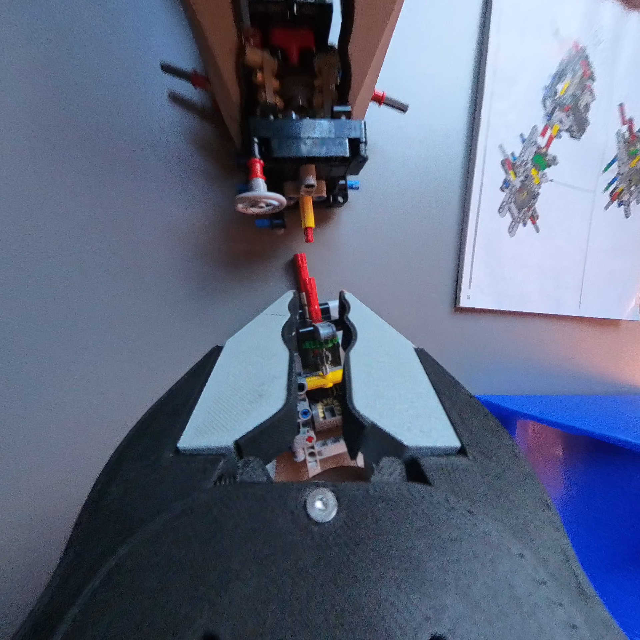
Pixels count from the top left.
Input: between point 413,22 and point 92,354 which is further from camera
Output: Point 413,22
Input: Find the real distance, not the image one, between point 91,441 and point 92,354. In inches, please. Don't use digits.
Output: Two inches
Input: So how far away from us is point 506,263 in this picture? In inches, please. Don't use digits.
Output: Eight inches
Input: Report the depth value at point 91,441. In inches, please. Don't use digits.
Output: Six inches
Input: Work out how far point 75,359 is from the camera's viewpoint. In inches, please. Don't use digits.
Output: Six inches
Input: what is distance of point 358,166 to the camera
In inches, please. Don't use digits.
Output: Five inches
Input: Camera distance of point 50,568? In inches, please. Don't use digits.
Output: Six inches
